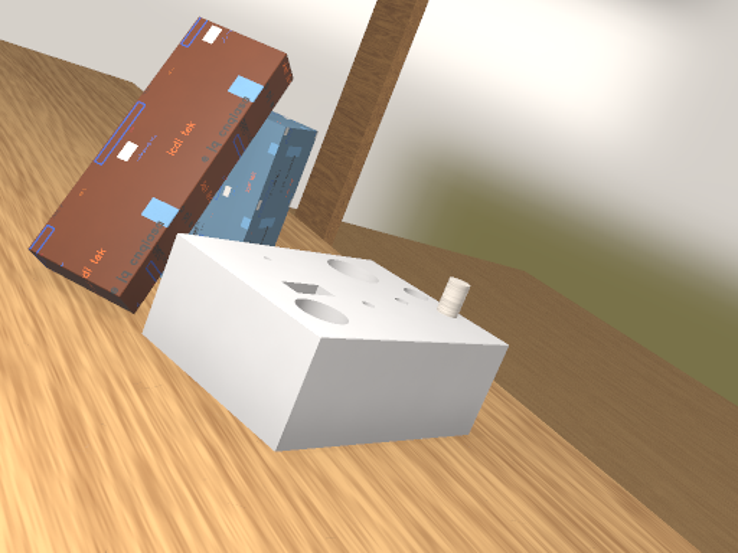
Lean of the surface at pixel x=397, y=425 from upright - 0°
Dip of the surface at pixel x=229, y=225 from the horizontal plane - 90°
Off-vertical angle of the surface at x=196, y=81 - 32°
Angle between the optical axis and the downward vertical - 77°
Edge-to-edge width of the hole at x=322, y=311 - 3.6 centimetres
